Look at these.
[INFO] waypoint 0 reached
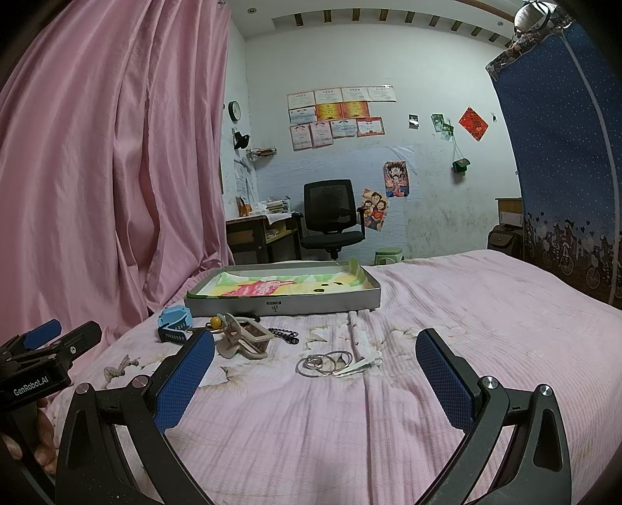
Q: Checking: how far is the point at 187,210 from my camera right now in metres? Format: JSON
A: {"answer_m": 0.96}
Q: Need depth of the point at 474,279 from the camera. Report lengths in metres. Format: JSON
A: {"answer_m": 0.46}
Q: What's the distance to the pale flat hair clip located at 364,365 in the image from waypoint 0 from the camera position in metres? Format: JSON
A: {"answer_m": 0.24}
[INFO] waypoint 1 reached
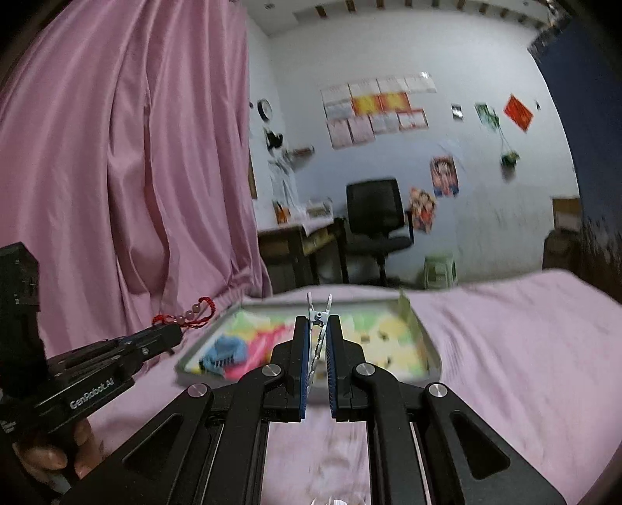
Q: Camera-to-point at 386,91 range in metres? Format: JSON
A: {"answer_m": 1.79}
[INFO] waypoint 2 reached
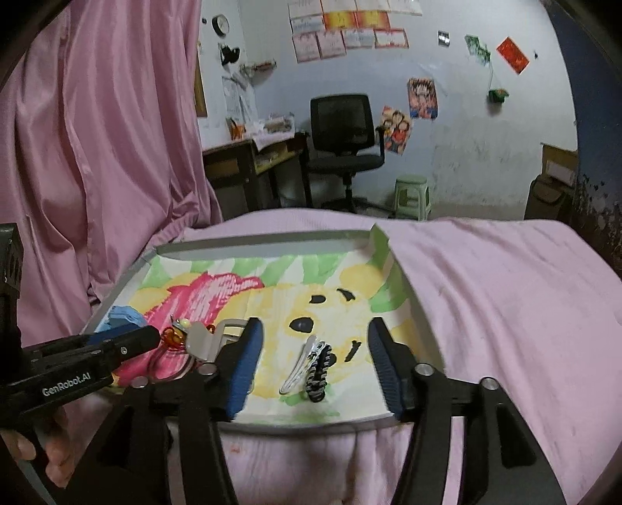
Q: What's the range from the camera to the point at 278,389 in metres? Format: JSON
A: {"answer_m": 0.16}
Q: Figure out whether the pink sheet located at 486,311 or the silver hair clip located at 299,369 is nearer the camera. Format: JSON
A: {"answer": "silver hair clip"}
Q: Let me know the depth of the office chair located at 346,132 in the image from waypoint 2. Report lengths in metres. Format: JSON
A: {"answer_m": 1.56}
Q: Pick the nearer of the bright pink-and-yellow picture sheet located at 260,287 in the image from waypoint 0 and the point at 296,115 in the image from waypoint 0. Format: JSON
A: {"answer": "bright pink-and-yellow picture sheet located at 260,287 in the image from waypoint 0"}
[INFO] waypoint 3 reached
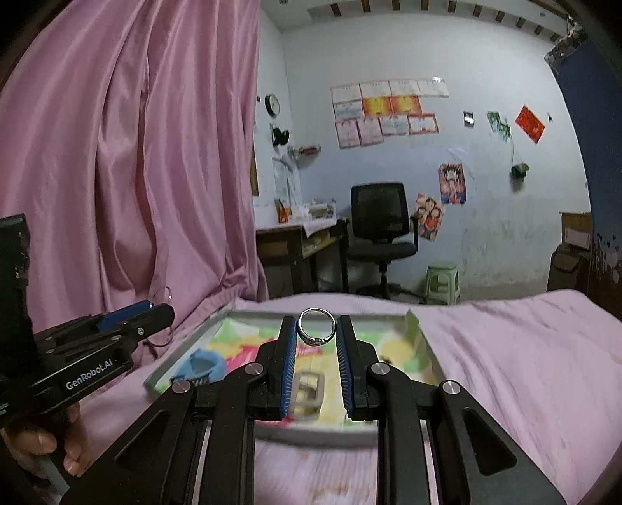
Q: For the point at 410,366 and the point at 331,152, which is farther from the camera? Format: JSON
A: {"answer": "point at 331,152"}
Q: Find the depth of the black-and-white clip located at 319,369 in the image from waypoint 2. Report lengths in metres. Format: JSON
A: {"answer_m": 0.17}
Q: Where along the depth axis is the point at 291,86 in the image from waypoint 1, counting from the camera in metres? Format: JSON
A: {"answer_m": 2.04}
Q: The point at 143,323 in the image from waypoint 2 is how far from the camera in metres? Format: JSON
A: {"answer_m": 0.19}
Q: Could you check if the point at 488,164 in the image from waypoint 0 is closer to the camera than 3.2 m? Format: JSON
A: {"answer": true}
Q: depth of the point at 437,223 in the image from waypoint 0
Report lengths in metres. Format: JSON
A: {"answer_m": 2.22}
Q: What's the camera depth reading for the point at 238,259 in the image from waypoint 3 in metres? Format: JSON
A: {"answer_m": 1.03}
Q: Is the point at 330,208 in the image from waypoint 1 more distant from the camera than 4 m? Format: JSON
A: {"answer": false}
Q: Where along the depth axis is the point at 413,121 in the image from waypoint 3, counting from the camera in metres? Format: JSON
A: {"answer_m": 1.76}
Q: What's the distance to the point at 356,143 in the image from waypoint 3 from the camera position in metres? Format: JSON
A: {"answer_m": 1.97}
